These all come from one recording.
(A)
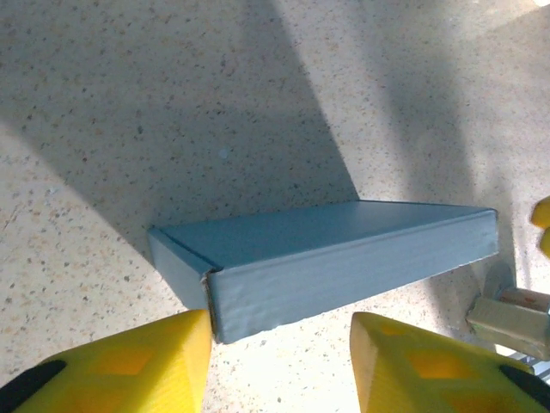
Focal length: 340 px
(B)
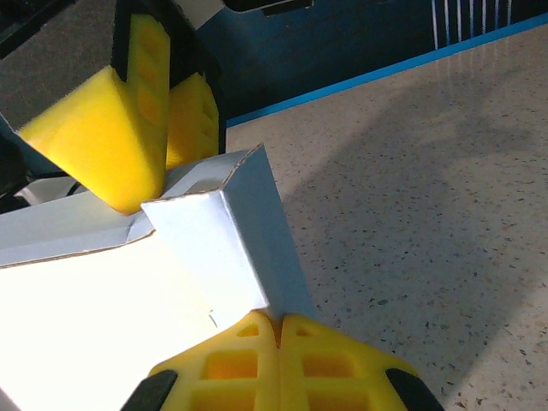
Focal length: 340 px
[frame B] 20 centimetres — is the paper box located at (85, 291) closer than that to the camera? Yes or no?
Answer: Yes.
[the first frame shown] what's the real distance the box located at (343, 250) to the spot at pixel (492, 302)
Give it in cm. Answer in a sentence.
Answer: Measured point to point, the box located at (343, 250) and the spot at pixel (492, 302) are 38.0 centimetres apart.
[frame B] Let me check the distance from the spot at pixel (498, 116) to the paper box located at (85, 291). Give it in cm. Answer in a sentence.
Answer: The straight-line distance between the spot at pixel (498, 116) and the paper box located at (85, 291) is 35.4 centimetres.
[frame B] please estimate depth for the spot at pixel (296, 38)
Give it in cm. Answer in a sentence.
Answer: Judging by eye, the spot at pixel (296, 38) is 53.9 centimetres from the camera.
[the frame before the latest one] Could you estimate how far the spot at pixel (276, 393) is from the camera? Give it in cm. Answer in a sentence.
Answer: The scene depth at the spot at pixel (276, 393) is 29.7 centimetres.
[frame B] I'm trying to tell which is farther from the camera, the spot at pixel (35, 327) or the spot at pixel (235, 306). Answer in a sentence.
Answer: Of the two, the spot at pixel (35, 327) and the spot at pixel (235, 306), the farther is the spot at pixel (35, 327).
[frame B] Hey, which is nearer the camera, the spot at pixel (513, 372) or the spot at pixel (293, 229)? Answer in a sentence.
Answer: Between the spot at pixel (513, 372) and the spot at pixel (293, 229), the one that comes first in depth is the spot at pixel (513, 372).
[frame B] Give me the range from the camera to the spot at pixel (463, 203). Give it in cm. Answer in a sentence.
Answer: The distance between the lens and the spot at pixel (463, 203) is 23.4 centimetres.
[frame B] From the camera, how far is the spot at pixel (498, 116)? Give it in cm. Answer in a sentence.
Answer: The spot at pixel (498, 116) lies at roughly 30.8 centimetres from the camera.
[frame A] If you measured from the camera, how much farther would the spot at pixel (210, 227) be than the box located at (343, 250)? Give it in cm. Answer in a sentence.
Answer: Compared with the box located at (343, 250), the spot at pixel (210, 227) is farther from the lens by 7.4 centimetres.
